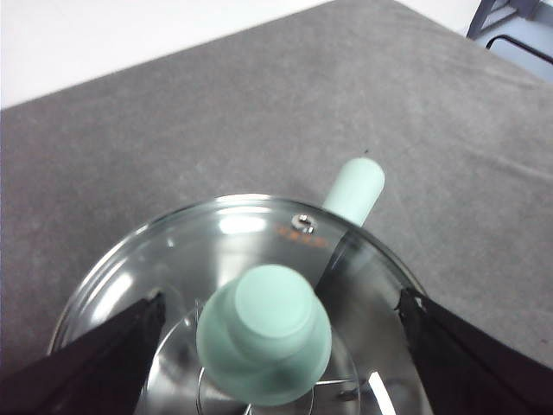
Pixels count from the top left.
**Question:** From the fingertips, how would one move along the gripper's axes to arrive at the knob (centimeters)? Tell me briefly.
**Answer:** Estimate: 0.7 centimeters left, 0.9 centimeters down and 0.4 centimeters back.

